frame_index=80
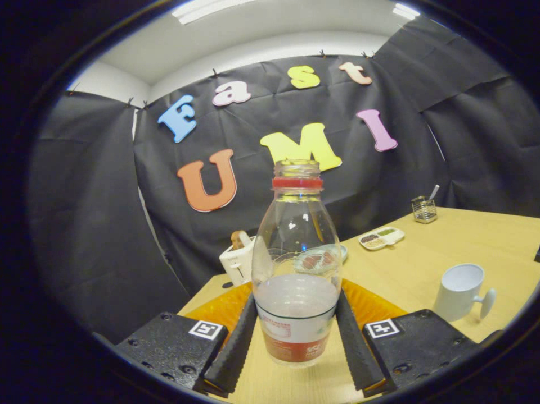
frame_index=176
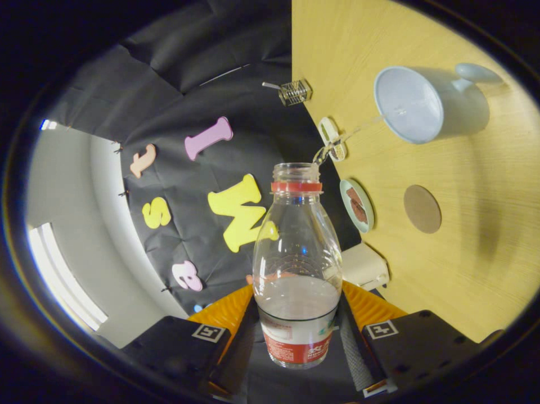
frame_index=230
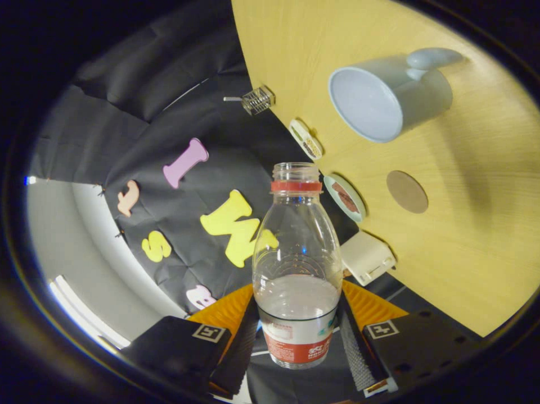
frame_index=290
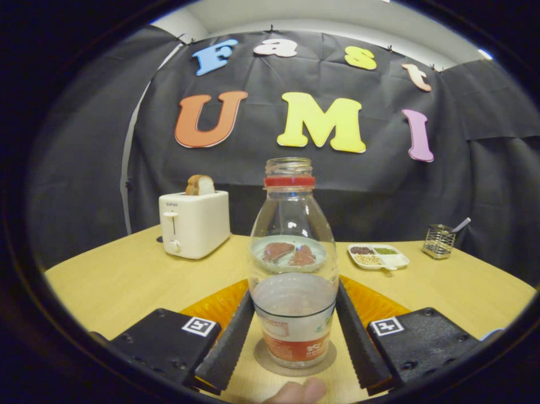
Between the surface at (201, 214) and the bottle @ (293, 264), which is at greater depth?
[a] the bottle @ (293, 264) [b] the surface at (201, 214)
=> b
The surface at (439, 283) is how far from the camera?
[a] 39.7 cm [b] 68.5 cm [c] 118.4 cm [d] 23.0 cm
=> d
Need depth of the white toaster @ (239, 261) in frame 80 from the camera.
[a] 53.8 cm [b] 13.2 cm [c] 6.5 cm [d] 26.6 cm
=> a
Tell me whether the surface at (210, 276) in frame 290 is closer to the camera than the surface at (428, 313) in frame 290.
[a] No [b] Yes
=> a
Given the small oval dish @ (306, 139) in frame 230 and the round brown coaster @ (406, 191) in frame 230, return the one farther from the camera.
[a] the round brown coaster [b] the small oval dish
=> b
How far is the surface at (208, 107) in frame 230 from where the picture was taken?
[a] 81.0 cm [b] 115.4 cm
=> a
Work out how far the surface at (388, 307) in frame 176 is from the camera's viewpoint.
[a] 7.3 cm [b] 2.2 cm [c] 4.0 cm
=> a
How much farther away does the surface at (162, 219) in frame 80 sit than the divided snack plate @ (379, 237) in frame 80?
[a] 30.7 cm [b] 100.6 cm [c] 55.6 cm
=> a
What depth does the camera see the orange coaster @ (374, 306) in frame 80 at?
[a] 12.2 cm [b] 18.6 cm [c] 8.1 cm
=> c
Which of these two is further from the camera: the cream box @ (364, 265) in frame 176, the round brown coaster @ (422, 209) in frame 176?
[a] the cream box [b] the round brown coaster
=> a
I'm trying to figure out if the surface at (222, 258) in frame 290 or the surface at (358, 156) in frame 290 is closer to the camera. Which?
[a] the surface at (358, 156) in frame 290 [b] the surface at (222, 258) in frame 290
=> b
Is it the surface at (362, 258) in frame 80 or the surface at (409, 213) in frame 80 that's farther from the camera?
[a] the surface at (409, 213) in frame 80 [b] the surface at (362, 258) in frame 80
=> a
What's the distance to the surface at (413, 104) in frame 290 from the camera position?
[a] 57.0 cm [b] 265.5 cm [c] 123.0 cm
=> a
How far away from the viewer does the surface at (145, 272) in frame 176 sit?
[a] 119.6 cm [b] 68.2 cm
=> a
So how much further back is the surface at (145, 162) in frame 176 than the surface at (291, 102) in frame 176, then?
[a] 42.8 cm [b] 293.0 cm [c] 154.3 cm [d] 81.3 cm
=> a
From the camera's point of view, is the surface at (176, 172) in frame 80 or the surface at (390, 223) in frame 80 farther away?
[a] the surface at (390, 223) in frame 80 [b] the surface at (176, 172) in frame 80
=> b
